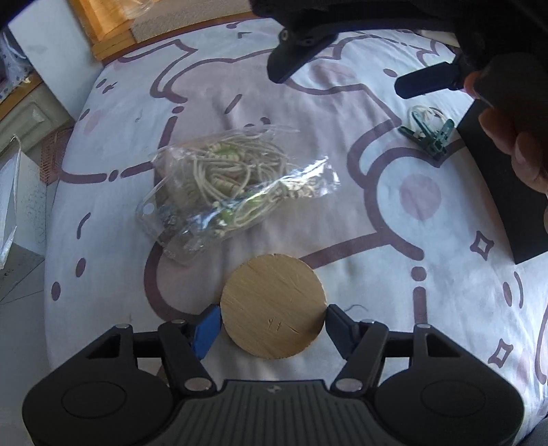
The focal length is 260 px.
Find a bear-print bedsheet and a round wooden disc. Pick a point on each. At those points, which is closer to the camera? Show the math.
Bear-print bedsheet: pixel (410, 243), depth ≈ 18.0 cm
Round wooden disc: pixel (273, 299), depth ≈ 15.0 cm
Compare the depths: 15.0 < 18.0
Closer to the camera: round wooden disc
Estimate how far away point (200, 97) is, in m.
0.240
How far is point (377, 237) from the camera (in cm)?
18.3
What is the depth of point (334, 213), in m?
0.189
